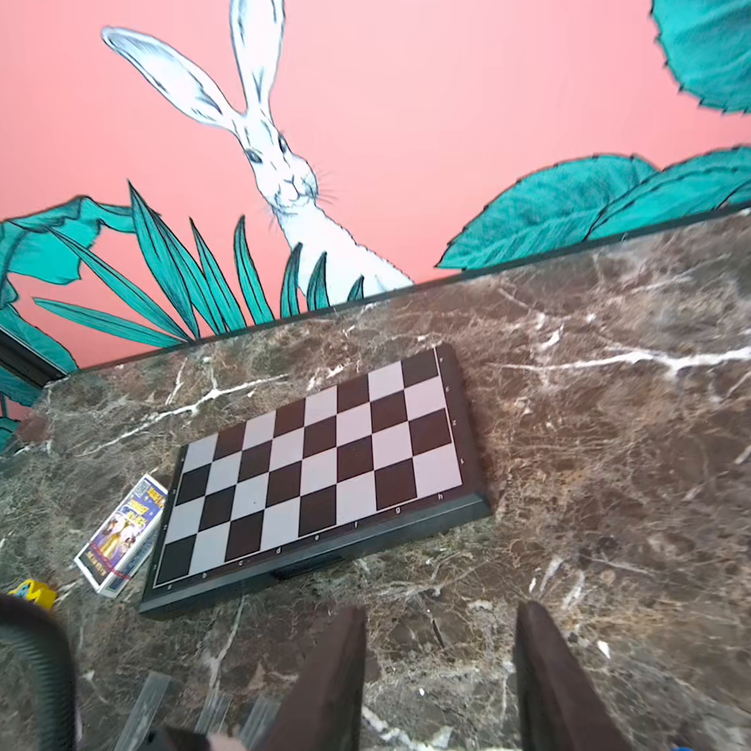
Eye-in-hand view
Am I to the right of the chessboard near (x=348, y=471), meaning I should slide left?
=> yes
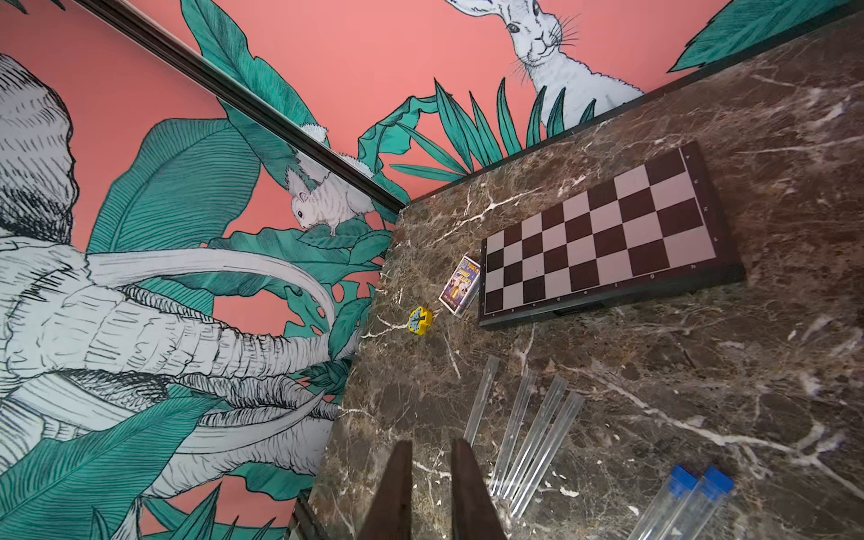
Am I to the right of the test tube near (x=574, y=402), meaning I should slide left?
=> no
